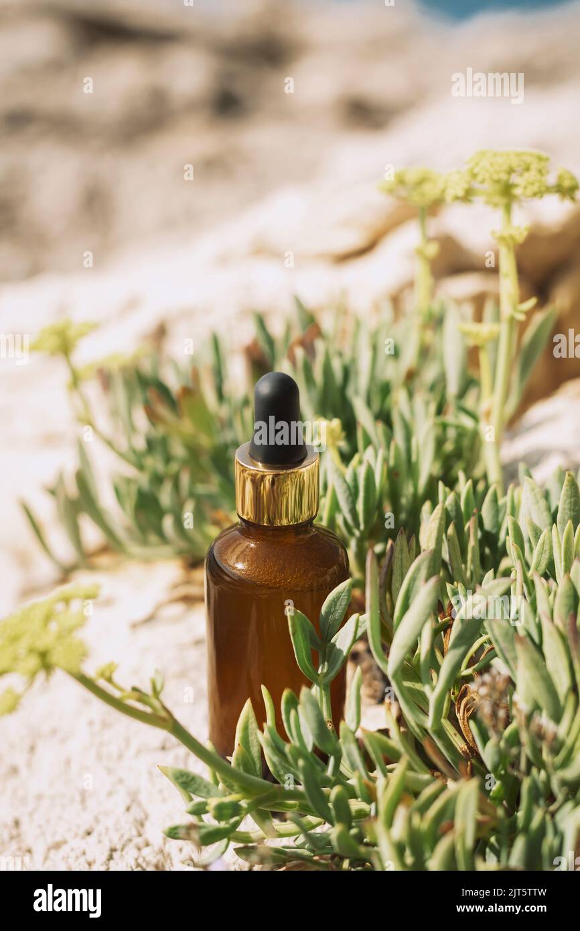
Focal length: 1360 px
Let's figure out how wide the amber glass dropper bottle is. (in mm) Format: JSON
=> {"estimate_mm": 34}
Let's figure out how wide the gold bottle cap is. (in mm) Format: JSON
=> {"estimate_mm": 19}
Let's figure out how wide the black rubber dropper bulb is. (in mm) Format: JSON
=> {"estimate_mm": 11}
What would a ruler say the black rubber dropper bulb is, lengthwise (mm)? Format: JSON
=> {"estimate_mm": 22}
